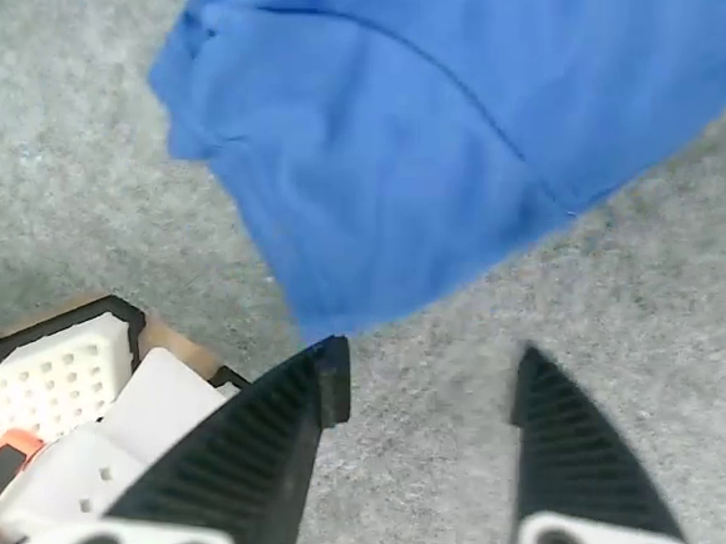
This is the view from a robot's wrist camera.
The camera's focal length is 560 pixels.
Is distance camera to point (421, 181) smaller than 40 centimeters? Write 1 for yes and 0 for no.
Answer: 1
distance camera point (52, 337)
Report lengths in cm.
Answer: Approximately 23 centimeters.
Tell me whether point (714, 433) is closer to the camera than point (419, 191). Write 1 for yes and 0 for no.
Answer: 0
